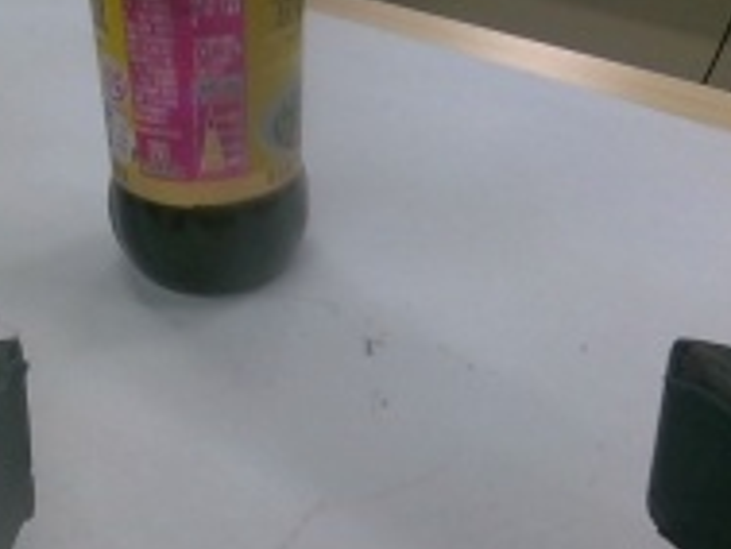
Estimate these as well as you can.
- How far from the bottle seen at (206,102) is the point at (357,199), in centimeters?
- 10.8cm
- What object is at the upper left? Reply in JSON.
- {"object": "bottle"}
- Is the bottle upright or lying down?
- The bottle is standing upright.
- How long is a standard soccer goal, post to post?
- About 7.32 metres.
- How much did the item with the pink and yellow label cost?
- Can't tell from the photo.
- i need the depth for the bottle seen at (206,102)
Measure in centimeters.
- 22.9cm
